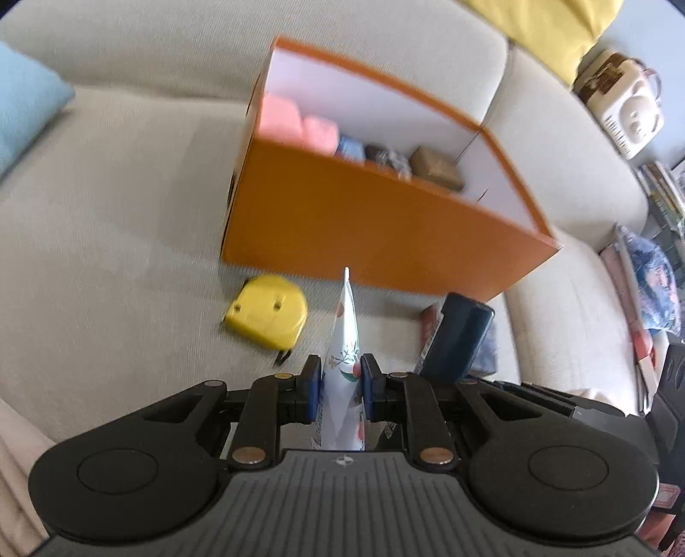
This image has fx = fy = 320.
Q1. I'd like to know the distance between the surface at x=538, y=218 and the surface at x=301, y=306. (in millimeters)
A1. 259 mm.

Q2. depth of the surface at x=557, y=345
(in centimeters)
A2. 38.9 cm.

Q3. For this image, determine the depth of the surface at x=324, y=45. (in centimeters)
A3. 34.7 cm.

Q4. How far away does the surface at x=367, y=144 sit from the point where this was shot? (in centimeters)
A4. 38.8 cm.

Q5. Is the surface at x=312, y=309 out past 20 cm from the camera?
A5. Yes.

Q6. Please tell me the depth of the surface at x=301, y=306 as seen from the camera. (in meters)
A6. 0.240 m.

